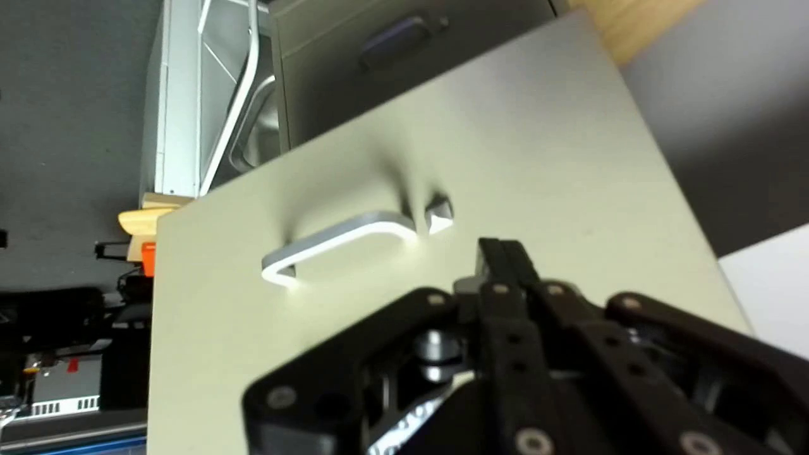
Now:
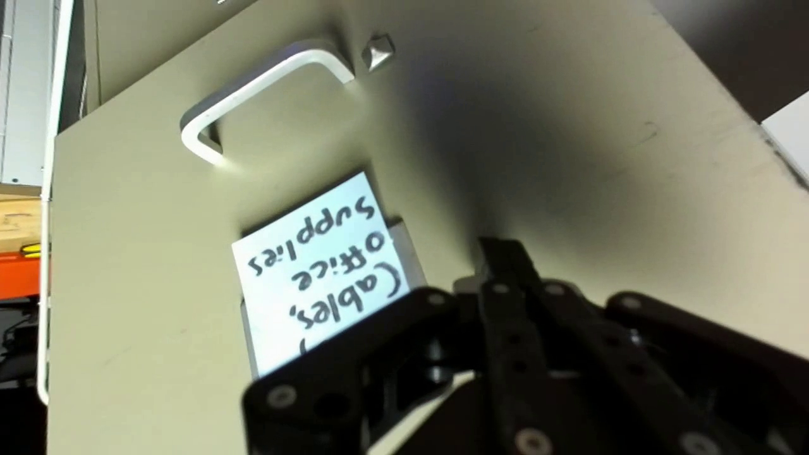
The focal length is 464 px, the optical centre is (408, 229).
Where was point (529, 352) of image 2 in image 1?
on the gripper
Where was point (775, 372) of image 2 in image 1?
on the gripper
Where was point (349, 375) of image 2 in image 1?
on the gripper
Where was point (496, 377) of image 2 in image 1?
on the gripper
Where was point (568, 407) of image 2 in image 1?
on the gripper
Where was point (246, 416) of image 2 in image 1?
on the gripper
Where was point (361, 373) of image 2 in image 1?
on the gripper
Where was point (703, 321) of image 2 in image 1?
on the gripper
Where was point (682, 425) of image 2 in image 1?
on the gripper
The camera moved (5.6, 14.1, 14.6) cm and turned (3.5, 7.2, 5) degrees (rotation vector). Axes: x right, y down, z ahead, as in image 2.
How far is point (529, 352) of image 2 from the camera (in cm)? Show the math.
Match in image 1: it moves with the camera, so can't triangulate
Depth ≈ 9.3 cm
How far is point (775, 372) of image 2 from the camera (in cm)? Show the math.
Match in image 1: it moves with the camera, so can't triangulate
Depth ≈ 9.5 cm
